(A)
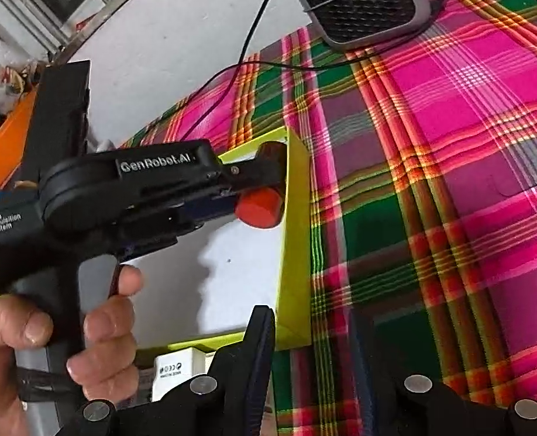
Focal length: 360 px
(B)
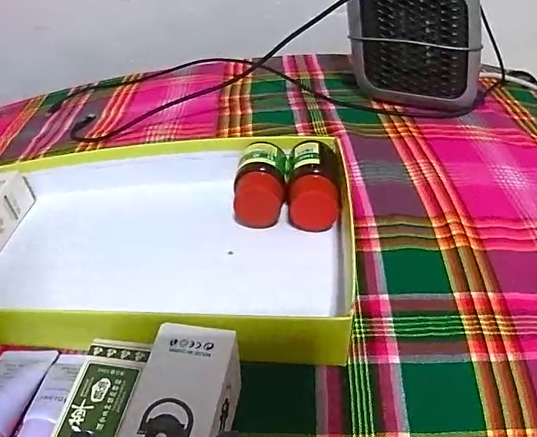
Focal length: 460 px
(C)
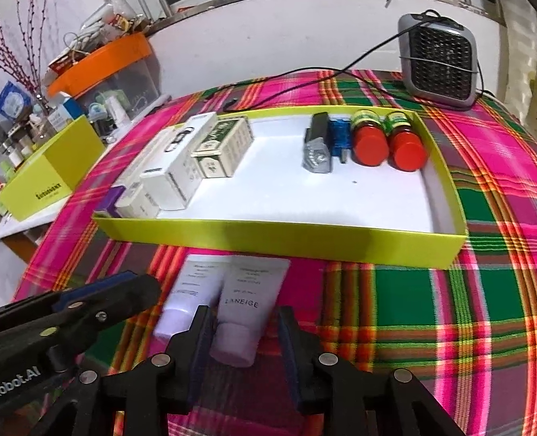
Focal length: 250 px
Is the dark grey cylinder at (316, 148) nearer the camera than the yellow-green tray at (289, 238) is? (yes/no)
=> no
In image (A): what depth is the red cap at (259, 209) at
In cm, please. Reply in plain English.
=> Relative to the camera, the red cap at (259, 209) sits at a depth of 23.4 cm.
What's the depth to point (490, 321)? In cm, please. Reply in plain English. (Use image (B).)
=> Relative to the camera, point (490, 321) sits at a depth of 21.2 cm.
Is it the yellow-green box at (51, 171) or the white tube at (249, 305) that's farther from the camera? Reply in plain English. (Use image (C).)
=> Measured from the camera, the farther of the yellow-green box at (51, 171) and the white tube at (249, 305) is the yellow-green box.
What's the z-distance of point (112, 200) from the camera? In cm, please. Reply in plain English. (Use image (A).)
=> The depth at point (112, 200) is 14.2 cm.
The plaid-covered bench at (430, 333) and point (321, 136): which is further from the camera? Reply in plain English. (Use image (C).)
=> Between the plaid-covered bench at (430, 333) and point (321, 136), the greater distance from the camera belongs to point (321, 136).
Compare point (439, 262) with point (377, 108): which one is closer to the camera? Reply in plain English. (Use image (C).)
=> Between point (439, 262) and point (377, 108), the one more in the foreground is point (439, 262).
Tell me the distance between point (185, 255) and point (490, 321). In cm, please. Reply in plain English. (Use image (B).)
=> Straight-line distance, point (185, 255) to point (490, 321): 17.2 cm.
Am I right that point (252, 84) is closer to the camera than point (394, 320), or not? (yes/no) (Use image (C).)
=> no
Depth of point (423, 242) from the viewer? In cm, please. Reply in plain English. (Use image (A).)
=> The camera is separated from point (423, 242) by 17.6 cm.
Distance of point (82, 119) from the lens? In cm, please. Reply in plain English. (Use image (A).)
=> Measured from the camera, point (82, 119) is 16.7 cm away.
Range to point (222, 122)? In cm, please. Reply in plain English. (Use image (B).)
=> The camera is separated from point (222, 122) by 40.2 cm.
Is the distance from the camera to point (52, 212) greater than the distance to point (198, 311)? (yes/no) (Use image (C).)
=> yes
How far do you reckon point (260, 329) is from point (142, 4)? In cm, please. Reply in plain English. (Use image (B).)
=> In the real scene, point (260, 329) and point (142, 4) are separated by 64.2 cm, point to point.
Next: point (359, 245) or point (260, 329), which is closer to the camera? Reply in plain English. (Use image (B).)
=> Of point (359, 245) and point (260, 329), the lower depth value goes to point (260, 329).
